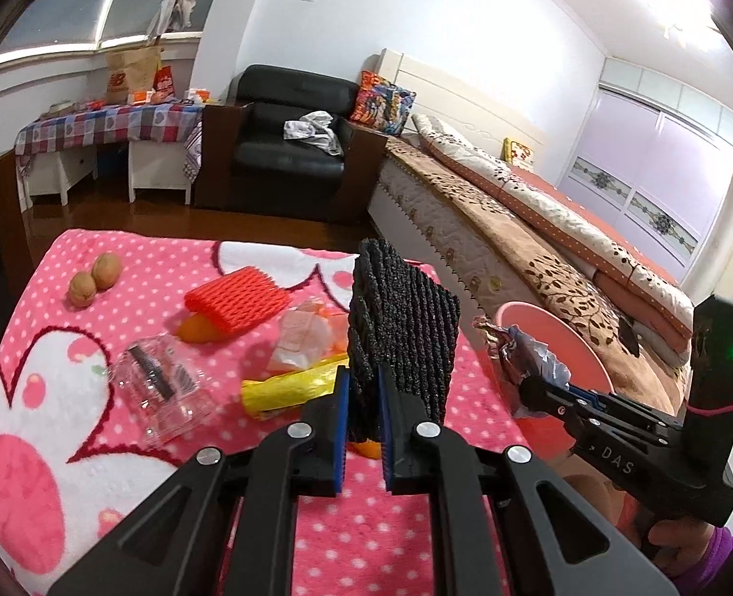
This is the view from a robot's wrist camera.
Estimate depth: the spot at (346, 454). About 19.3 cm
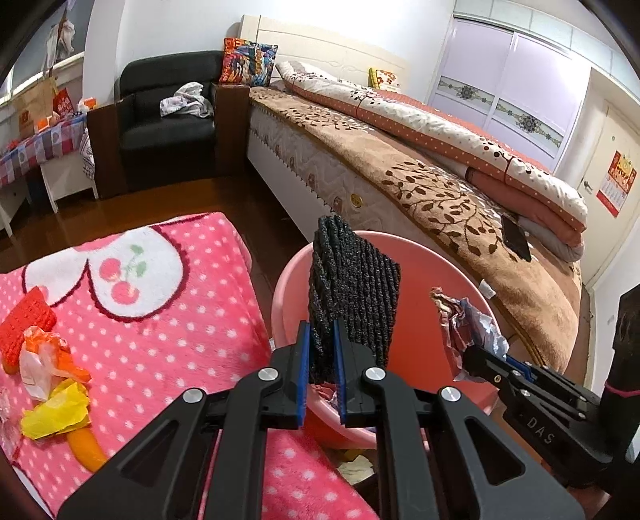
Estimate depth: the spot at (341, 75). About 165.8 cm
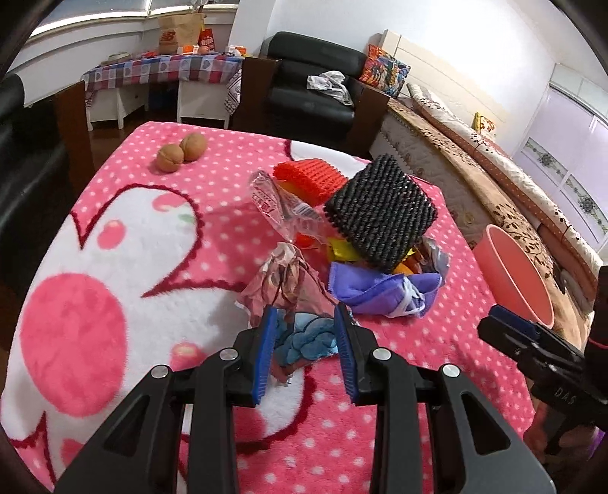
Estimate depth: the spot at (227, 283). About 16.3 cm
